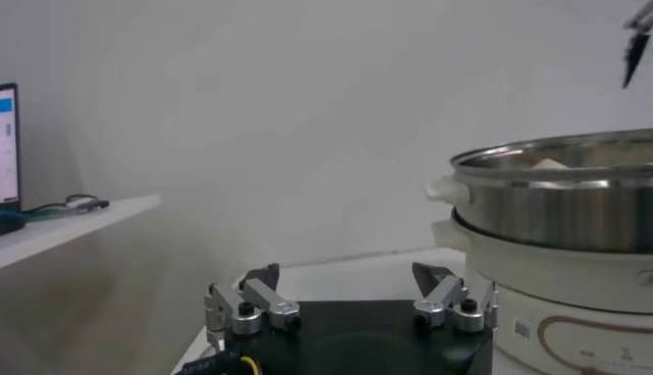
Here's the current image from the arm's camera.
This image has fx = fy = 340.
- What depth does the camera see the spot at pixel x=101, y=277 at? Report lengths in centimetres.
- I'd estimate 76.2 cm.
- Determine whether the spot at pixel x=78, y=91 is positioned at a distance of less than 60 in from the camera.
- yes
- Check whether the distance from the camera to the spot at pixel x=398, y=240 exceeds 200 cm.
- no
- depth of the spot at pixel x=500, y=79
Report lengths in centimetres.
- Its depth is about 65.9 cm.
